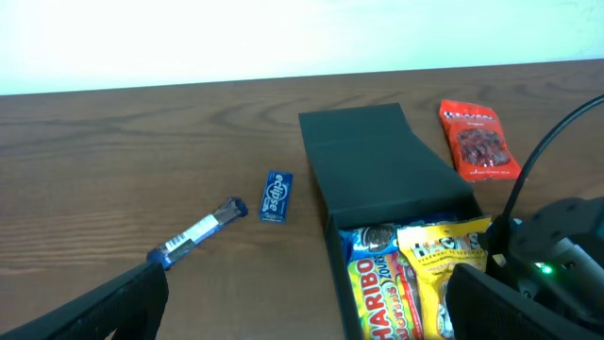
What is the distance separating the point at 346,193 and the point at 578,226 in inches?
10.06

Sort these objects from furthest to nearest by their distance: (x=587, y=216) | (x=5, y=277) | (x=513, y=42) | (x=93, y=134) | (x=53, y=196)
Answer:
(x=513, y=42)
(x=93, y=134)
(x=53, y=196)
(x=5, y=277)
(x=587, y=216)

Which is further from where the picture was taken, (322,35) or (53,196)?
(322,35)

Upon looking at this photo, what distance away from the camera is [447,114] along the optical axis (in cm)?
56.1

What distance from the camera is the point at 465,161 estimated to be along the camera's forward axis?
1.654ft

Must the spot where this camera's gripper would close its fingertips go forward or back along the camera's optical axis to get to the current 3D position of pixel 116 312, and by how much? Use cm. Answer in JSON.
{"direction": "back", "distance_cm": 2.3}

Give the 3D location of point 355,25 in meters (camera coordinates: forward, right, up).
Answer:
(0.586, 0.097, 0.279)

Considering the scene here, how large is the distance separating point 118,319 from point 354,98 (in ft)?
1.900

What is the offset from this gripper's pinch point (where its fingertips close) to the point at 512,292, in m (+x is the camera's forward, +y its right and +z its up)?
(-0.022, 0.051, 0.004)

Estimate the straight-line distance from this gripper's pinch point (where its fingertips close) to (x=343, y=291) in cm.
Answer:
30.8

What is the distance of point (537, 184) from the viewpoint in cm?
51.2

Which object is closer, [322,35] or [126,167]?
[126,167]

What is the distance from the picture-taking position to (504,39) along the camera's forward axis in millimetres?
657

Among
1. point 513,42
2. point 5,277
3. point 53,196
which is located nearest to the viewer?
point 5,277

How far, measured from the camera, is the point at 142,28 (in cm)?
53.8

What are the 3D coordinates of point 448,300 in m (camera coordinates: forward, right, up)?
(0.095, 0.045, -0.041)

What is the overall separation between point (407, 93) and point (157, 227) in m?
0.517

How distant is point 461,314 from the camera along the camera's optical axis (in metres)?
0.087

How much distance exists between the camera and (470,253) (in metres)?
0.388

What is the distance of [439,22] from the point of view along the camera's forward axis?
1.988 ft

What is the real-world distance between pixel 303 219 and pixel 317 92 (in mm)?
274

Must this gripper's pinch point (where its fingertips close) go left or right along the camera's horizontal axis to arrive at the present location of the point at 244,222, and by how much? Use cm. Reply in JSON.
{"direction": "left", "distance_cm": 8.9}

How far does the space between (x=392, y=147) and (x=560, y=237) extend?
338 mm

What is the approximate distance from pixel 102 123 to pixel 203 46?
0.759 feet

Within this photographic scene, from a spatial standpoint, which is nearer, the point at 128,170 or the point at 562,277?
the point at 562,277

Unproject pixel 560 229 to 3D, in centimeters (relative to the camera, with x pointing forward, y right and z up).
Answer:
(19.5, 16.5, -3.8)

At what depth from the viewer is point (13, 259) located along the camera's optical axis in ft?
1.378
